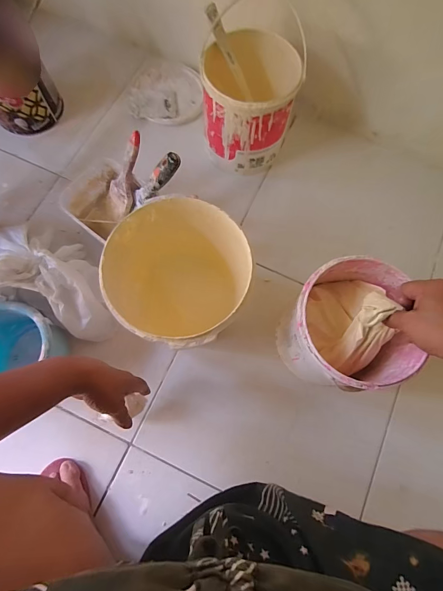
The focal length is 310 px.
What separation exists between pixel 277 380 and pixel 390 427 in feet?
0.722

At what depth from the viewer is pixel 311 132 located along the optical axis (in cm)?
72.8

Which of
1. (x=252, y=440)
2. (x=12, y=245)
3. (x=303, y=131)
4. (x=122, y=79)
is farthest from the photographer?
(x=122, y=79)

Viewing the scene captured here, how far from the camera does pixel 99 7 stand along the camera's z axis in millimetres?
711

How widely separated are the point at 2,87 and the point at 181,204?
1.578 feet

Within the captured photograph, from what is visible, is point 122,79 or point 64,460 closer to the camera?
point 64,460

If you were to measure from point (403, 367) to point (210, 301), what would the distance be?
328 mm

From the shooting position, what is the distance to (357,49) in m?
0.608

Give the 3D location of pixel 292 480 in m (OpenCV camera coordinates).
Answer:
(0.120, 0.315, 0.534)

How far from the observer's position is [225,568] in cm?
18.7

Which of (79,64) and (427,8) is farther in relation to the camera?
(79,64)

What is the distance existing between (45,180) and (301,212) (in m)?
0.571

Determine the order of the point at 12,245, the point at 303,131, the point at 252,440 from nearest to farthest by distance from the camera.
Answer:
the point at 12,245 < the point at 252,440 < the point at 303,131

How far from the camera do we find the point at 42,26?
0.698m

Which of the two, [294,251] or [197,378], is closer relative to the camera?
[197,378]

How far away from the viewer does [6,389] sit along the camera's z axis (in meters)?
0.289

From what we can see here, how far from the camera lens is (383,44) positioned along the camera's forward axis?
23.00 inches

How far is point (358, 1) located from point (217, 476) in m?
0.860

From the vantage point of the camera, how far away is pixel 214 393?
1.857 ft

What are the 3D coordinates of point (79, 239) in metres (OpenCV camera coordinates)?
(-0.298, -0.117, 0.660)

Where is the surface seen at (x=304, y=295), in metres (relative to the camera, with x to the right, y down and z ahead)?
(0.116, 0.000, 0.437)

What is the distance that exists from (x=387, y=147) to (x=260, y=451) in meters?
0.687

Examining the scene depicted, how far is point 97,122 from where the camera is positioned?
697mm
